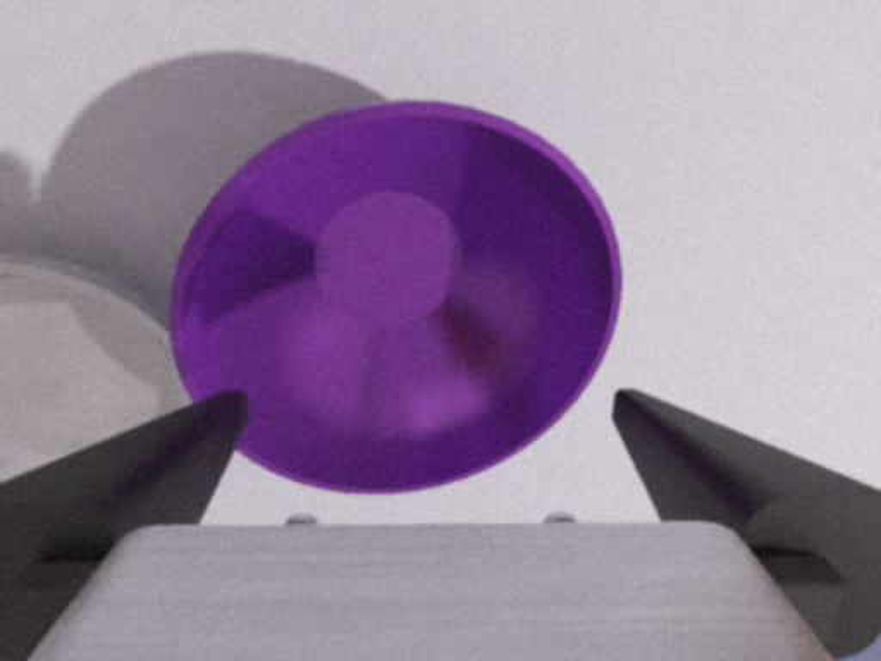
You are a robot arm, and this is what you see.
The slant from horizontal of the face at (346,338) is 37°.
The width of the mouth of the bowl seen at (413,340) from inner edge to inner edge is 12.4 centimetres.
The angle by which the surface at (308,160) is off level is 53°.
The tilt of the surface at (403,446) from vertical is 24°.
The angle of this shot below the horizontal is 55°.
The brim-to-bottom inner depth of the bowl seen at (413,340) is 5.1 centimetres.
